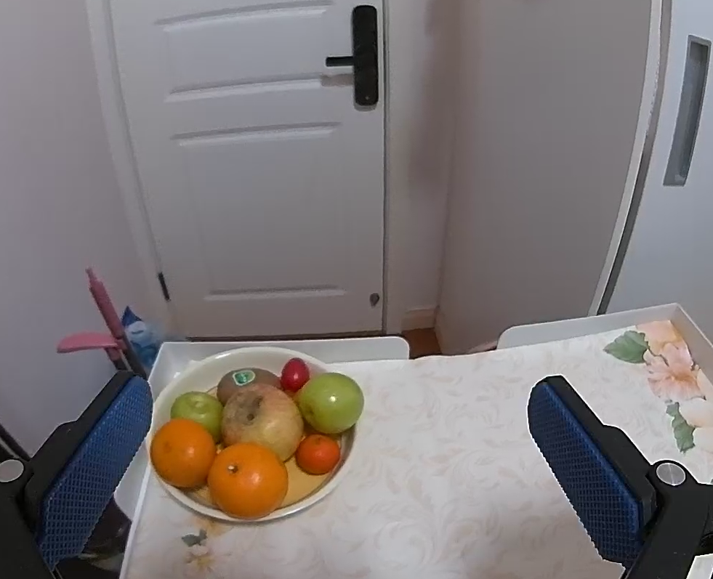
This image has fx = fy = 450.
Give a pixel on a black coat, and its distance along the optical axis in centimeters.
This photo doesn't show any black coat.

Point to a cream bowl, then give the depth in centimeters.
(x=299, y=490), 36 centimeters

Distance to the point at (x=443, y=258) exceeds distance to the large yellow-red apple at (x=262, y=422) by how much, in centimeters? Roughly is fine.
Roughly 110 centimeters.

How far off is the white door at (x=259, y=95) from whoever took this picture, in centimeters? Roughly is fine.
Roughly 110 centimeters.

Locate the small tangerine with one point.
(x=318, y=452)

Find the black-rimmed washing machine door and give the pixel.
This photo doesn't show any black-rimmed washing machine door.

